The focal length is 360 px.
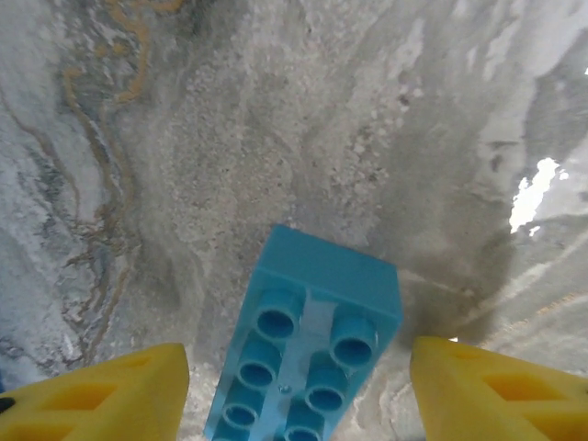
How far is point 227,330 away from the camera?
0.349ft

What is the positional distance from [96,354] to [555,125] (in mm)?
145

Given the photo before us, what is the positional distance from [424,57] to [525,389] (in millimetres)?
67

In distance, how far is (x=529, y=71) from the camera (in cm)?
6.4

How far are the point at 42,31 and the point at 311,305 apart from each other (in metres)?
0.082

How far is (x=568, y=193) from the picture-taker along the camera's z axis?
7.2cm

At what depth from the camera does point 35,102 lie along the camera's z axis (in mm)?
84

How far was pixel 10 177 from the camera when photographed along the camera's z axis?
0.312 feet

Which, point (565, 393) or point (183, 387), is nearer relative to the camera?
point (565, 393)

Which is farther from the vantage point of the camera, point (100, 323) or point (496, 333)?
point (100, 323)

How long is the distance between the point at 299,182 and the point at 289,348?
0.121ft

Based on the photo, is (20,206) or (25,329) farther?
(25,329)

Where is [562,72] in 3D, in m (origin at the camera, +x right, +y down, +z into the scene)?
(0.048, -0.027, 0.063)

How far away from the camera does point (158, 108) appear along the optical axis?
80 mm

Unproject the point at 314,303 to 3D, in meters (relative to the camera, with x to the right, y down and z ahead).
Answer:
(0.004, 0.017, 0.072)

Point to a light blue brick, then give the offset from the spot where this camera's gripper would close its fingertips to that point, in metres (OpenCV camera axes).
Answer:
[308,341], offset (0.002, -0.010, -0.017)

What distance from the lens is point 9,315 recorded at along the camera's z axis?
0.399ft

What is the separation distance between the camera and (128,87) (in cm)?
7.9
